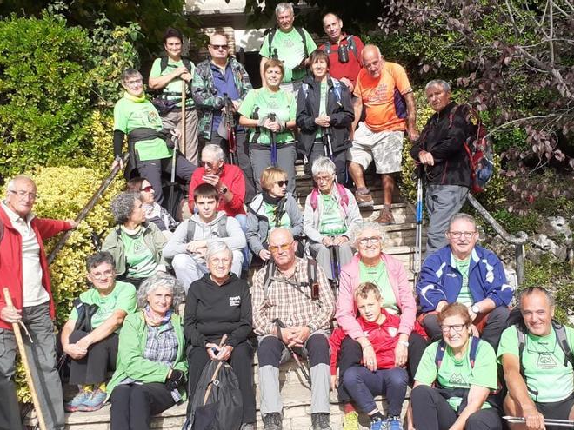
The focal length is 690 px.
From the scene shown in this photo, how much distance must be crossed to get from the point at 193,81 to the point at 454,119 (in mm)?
3160

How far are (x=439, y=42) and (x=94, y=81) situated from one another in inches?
179

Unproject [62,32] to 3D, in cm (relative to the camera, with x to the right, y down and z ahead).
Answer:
(-272, -221, 830)

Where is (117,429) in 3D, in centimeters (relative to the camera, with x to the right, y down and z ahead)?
(-125, 158, 506)

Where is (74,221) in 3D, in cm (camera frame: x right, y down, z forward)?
(-194, 6, 626)

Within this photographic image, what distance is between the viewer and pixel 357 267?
5.77 m

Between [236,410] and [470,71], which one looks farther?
[470,71]

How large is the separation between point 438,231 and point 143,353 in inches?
121

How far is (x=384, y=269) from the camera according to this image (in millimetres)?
5812

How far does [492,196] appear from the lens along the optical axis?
8.05m

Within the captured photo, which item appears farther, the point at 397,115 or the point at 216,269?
the point at 397,115

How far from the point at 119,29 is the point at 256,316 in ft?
17.4

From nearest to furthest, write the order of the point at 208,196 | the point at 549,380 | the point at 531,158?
the point at 549,380 → the point at 208,196 → the point at 531,158

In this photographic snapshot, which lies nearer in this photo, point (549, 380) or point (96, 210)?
point (549, 380)

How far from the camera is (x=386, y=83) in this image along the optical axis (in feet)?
25.5

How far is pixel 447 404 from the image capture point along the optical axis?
4.97 metres

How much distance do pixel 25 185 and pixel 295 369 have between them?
2.69 metres

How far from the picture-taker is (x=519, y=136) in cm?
849

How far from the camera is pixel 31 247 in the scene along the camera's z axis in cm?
525

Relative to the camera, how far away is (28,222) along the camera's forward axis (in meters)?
5.26

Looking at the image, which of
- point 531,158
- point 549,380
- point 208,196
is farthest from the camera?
point 531,158

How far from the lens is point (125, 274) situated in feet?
20.8

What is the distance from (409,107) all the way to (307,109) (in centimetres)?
115
